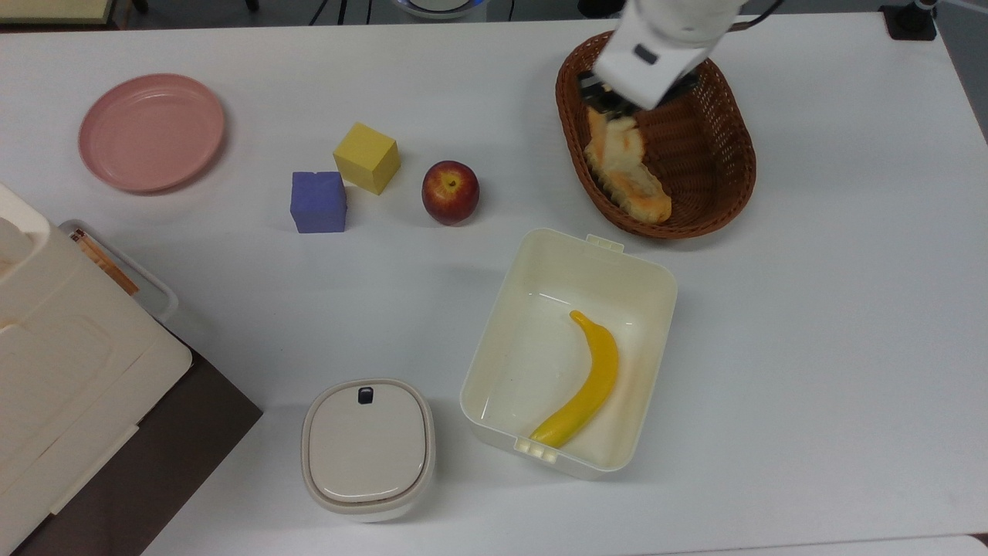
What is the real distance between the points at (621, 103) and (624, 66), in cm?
14.6
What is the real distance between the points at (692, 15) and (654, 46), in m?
0.046
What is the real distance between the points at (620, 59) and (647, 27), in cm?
3.3
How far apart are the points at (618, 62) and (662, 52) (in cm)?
3.7
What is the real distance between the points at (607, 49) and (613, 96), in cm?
17.3
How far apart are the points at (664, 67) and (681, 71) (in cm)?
1.7
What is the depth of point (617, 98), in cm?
72.8
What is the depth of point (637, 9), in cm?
57.2
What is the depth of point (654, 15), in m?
0.556
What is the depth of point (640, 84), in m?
0.576
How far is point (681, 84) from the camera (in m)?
0.720
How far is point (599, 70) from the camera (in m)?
0.585
